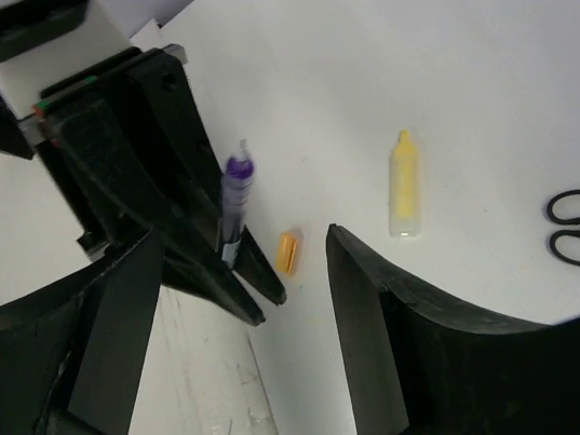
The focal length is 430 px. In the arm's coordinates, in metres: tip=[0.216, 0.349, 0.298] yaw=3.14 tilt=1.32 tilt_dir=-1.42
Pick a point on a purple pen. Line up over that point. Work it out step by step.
Purple pen: pixel (237, 181)
Where the gripper would land: (413, 307)
Offset right in the picture ≈ 0.008 m (measured parallel to the ground, though from here the point appears left of the landing spot)
Offset up in the picture ≈ 0.013 m
Picture right, in the arm's axes = (cos(yaw), sin(yaw)) = (cos(3.14), sin(3.14)) = (-1.000, 0.002)
Picture up, in the arm's axes = (-sin(yaw), cos(yaw)) = (-0.002, -1.000)
Move = offset right × picture right + offset up × picture up = 0.008 × (-1.000, 0.002) + 0.013 × (-0.002, -1.000) = (-0.008, -0.013) m
New position = tip + move = (0.216, 0.349) + (-0.008, -0.013) = (0.208, 0.336) m
Distance to move = √((-0.008)² + (-0.013)²) = 0.015 m
Lined up already (within 0.02 m)? 0.015 < 0.02, so yes
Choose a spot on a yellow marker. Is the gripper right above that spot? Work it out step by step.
Yellow marker: pixel (404, 198)
Where the gripper would land: (413, 307)
Offset right in the picture ≈ 0.009 m (measured parallel to the ground, though from here the point appears left of the landing spot)
Offset up in the picture ≈ 0.095 m
Picture right, in the arm's axes = (cos(yaw), sin(yaw)) = (cos(3.14), sin(3.14)) = (-1.000, 0.002)
Picture up, in the arm's axes = (-sin(yaw), cos(yaw)) = (-0.002, -1.000)
Move = offset right × picture right + offset up × picture up = 0.009 × (-1.000, 0.002) + 0.095 × (-0.002, -1.000) = (-0.009, -0.095) m
New position = tip + move = (0.216, 0.349) + (-0.009, -0.095) = (0.207, 0.254) m
Distance to move = √((-0.009)² + (-0.095)²) = 0.095 m
Lined up (within 0.02 m)? 0.095 ≥ 0.02, so no
